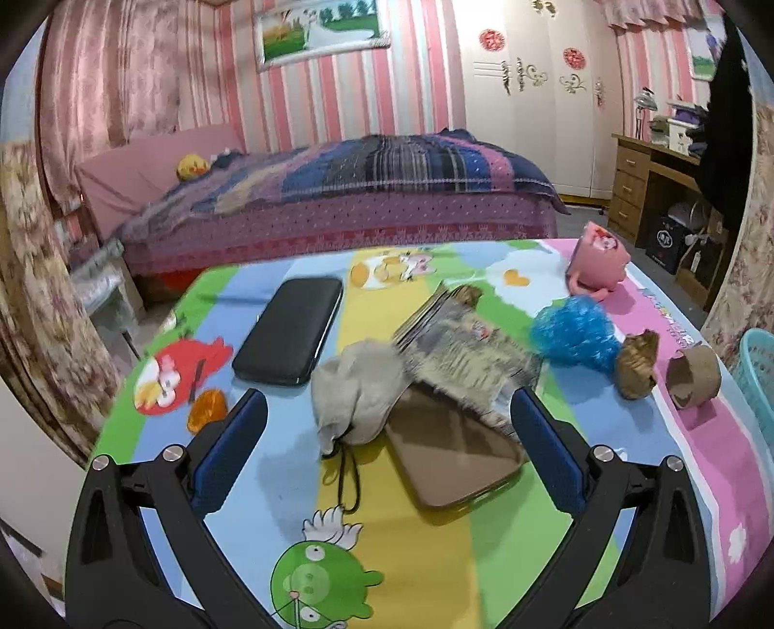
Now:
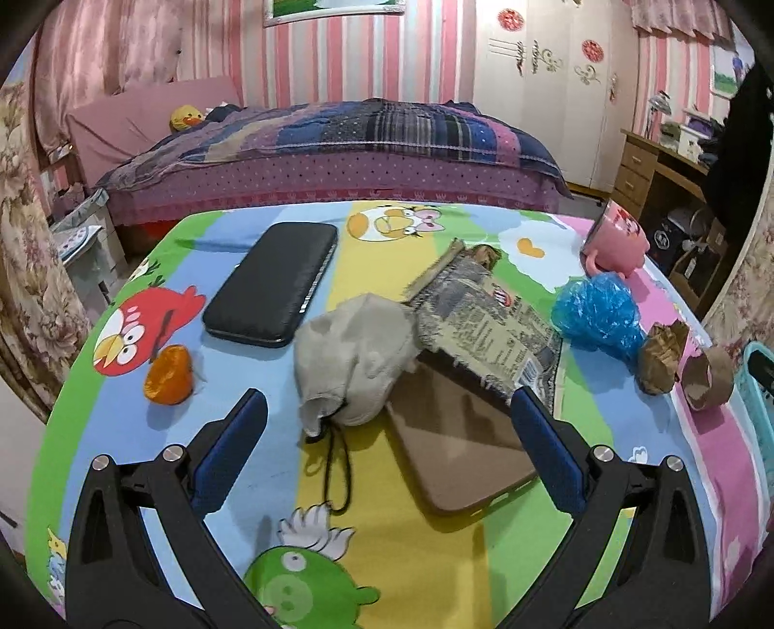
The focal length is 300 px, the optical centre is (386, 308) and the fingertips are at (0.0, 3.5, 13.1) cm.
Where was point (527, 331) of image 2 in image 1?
[503, 357]
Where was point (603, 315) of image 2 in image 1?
[574, 335]
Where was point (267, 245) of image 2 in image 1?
[282, 299]
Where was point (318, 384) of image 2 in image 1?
[330, 413]
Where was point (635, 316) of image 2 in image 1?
[607, 330]
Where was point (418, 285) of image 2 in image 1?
[404, 329]
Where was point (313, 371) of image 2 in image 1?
[325, 403]
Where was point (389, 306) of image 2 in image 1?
[383, 348]
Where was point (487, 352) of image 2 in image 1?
[465, 379]
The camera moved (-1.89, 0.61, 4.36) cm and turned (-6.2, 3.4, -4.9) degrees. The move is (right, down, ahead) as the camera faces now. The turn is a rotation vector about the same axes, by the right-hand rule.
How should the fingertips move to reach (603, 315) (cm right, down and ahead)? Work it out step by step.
Same point in image 1: (574, 335)
Lens distortion: too large to triangulate
Depth ≈ 17.6 cm
Right of the camera ≈ 15.8 cm
Down from the camera ≈ 0.6 cm
Offset = (right, down, depth) - fingertips = (15.8, 0.6, 17.6) - (0.0, 3.5, 13.1) = (15.8, -2.9, 4.5) cm
Is that point where the fingertips would close? no
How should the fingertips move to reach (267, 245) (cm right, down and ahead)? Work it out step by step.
Same point in image 1: (282, 299)
Lens distortion: too large to triangulate
Depth ≈ 27.1 cm
Right of the camera ≈ -11.6 cm
Down from the camera ≈ -6.1 cm
Offset = (right, down, depth) - fingertips = (-11.6, -6.1, 27.1) - (0.0, 3.5, 13.1) = (-11.6, -9.6, 14.0) cm
Is that point where the fingertips would close? no
